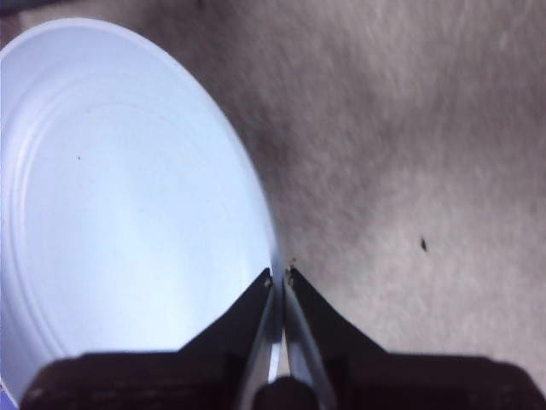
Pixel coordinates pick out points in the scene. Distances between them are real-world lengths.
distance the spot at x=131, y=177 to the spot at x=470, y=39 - 6in
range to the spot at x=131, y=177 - 7in
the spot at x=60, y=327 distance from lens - 8in
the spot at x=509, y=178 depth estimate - 6in
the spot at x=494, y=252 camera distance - 6in
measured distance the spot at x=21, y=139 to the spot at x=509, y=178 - 9in
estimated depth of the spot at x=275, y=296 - 5in
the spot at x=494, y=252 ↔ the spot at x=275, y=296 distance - 4in
